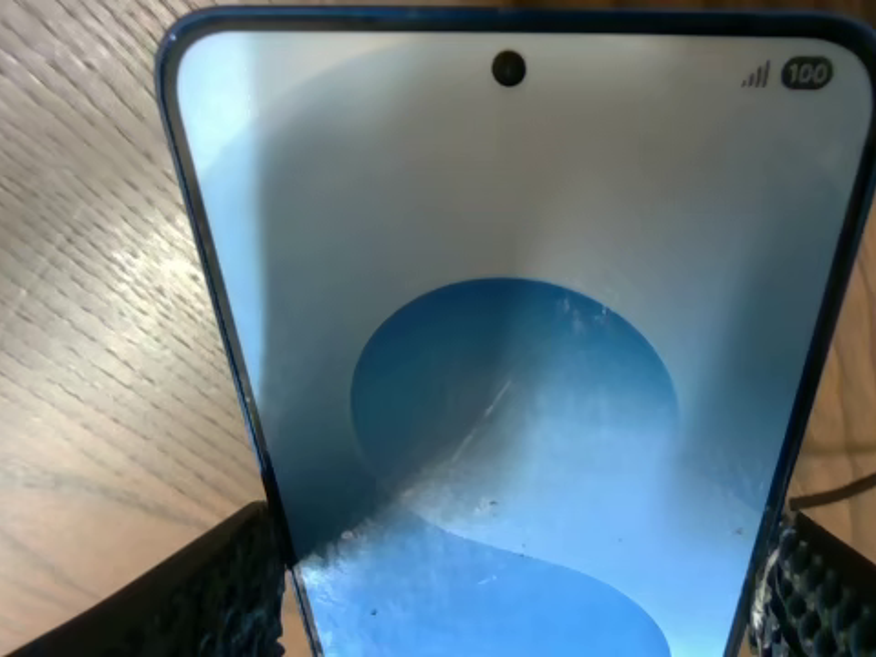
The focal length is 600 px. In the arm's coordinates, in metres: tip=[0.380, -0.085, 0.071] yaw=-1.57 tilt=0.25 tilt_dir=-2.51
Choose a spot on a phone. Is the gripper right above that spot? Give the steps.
Phone: at (528, 203)
Spot straight below the gripper: (520, 538)
Offset right in the picture ≈ 0.001 m
Offset up in the picture ≈ 0.057 m
Picture right, in the arm's axes = (cos(yaw), sin(yaw)) = (cos(-1.57), sin(-1.57)) = (0.001, -1.000)
Picture up, in the arm's axes = (-sin(yaw), cos(yaw)) = (1.000, 0.001)
Move = offset right * picture right + offset up * picture up = 0.001 * (0.001, -1.000) + 0.057 * (1.000, 0.001) = (0.057, -0.001) m
Target = tip + move = (0.380, -0.085) + (0.057, -0.001) = (0.437, -0.086) m
Distance to move = sqrt(0.057^2 + (-0.001)^2) = 0.057 m
Lined up (within 0.02 m)? 0.057 >= 0.02, so no
